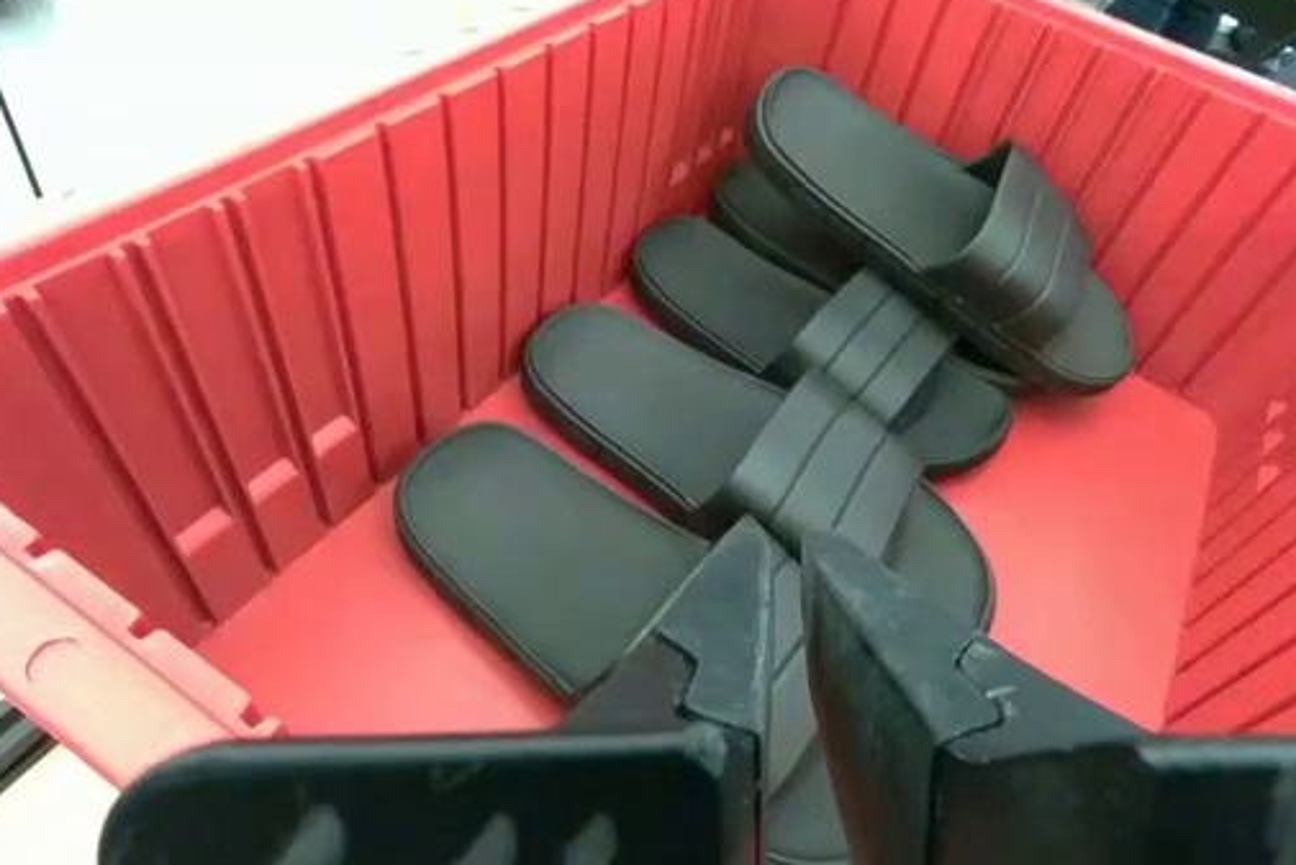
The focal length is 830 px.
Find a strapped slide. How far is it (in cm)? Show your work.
Pixel: (968, 234)
Edge pixels: (773, 76), (1130, 348)
Apparent size = √((1130 - 773)² + (348 - 76)²) = 449 px
Physical size ≈ 27.1 cm
Depth = focal length × physical size / apparent size = 830 × 27.1 / 449 = 50.1 cm
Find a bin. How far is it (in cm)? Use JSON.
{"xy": [175, 378], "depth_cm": 25.8}
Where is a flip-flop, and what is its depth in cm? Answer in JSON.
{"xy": [558, 565], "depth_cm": 37.6}
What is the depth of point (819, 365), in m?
0.445
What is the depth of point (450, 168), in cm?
32.8
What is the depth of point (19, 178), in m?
1.630
